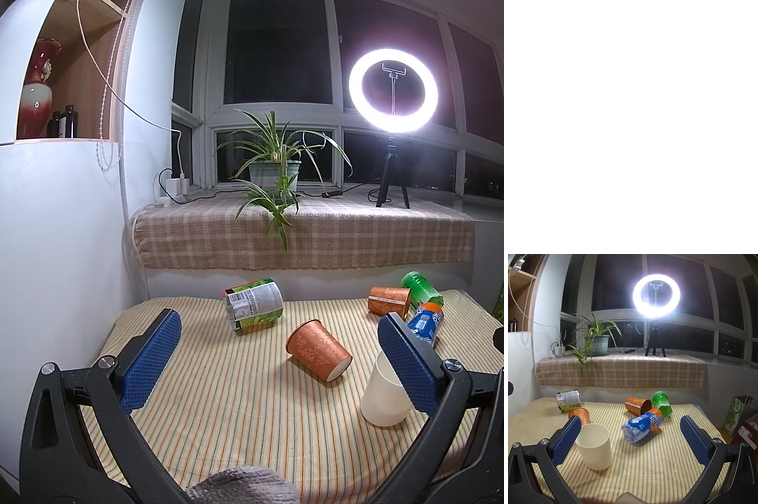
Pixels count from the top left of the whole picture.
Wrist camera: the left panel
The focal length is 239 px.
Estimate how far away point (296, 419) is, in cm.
24.7
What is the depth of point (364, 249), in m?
0.54
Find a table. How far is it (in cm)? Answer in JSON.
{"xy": [238, 407], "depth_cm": 26.6}
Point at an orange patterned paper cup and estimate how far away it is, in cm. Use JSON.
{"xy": [318, 349], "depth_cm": 31.0}
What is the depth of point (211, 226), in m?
0.53
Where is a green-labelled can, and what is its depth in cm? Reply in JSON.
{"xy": [253, 307], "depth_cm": 41.2}
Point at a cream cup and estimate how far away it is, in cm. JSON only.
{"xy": [383, 392], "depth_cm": 20.6}
